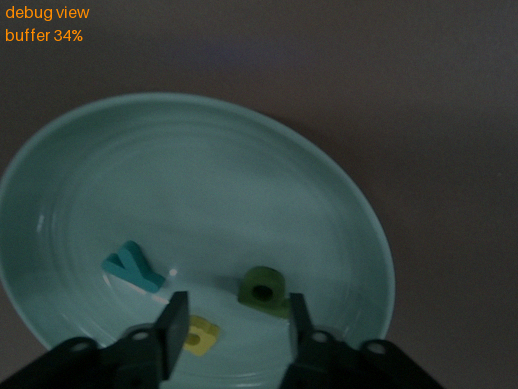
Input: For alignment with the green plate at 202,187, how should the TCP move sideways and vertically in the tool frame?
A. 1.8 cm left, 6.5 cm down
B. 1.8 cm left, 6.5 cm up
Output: B
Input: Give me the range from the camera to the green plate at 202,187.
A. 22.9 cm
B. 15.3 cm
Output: B
